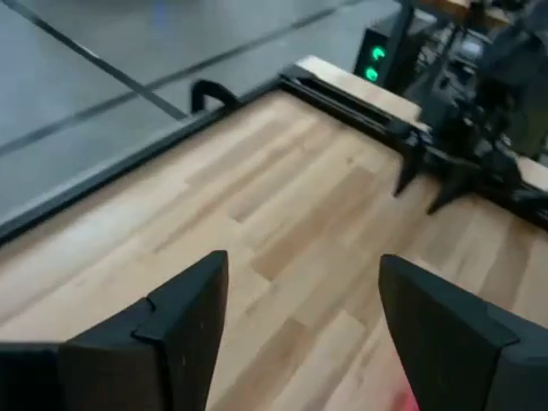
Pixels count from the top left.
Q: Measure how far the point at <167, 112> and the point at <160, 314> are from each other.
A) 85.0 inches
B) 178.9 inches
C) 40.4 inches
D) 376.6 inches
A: A
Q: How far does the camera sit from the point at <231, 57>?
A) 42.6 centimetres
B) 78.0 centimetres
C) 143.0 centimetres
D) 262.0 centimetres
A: D
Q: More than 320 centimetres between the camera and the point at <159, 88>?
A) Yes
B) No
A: B
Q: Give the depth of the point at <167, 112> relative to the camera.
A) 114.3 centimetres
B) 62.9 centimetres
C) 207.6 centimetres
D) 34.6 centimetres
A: C
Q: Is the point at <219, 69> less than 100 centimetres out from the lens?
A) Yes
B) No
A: B
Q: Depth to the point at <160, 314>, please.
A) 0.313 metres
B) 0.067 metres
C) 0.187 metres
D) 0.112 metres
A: B
